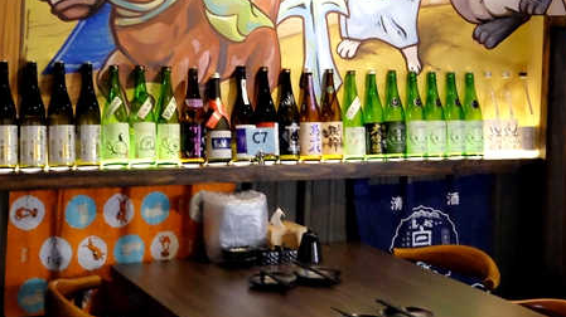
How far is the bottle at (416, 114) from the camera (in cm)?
339.3
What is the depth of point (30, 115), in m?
2.70
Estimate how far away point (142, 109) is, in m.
2.87
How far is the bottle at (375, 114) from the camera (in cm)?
330.3
